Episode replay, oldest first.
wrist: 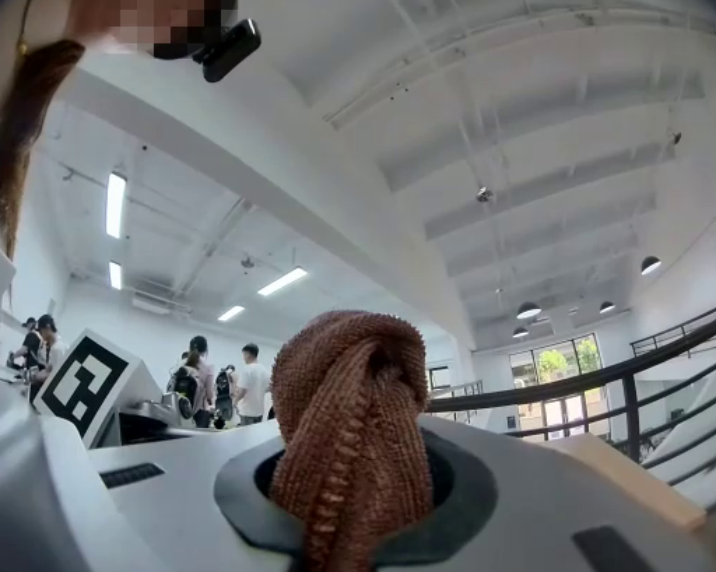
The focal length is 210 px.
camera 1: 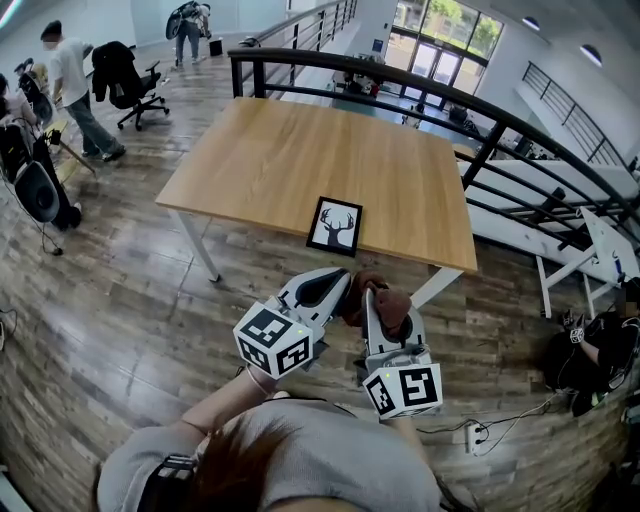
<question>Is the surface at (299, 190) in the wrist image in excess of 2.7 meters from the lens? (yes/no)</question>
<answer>no</answer>
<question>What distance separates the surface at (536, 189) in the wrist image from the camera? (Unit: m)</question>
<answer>2.82 meters</answer>
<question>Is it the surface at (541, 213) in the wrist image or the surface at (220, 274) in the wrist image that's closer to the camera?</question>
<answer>the surface at (541, 213) in the wrist image</answer>
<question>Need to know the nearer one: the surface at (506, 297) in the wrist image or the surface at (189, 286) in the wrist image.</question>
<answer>the surface at (189, 286) in the wrist image</answer>
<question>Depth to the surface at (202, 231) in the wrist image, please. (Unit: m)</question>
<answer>3.21 meters</answer>
